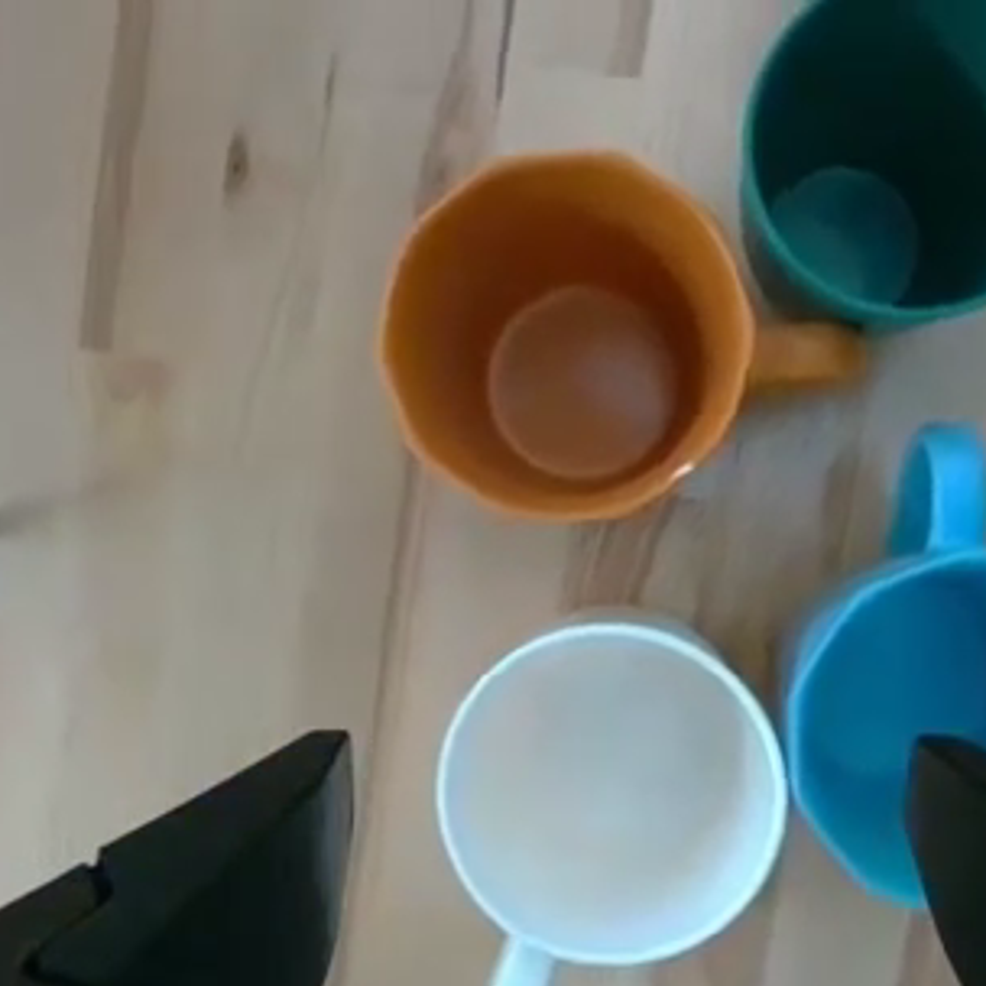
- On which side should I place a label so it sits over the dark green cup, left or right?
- Right
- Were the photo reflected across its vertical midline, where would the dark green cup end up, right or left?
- Left
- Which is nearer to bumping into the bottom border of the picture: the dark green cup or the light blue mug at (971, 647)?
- The light blue mug
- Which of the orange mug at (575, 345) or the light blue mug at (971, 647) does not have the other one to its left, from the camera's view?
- The orange mug
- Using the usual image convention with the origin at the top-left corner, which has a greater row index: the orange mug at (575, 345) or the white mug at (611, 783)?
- The white mug
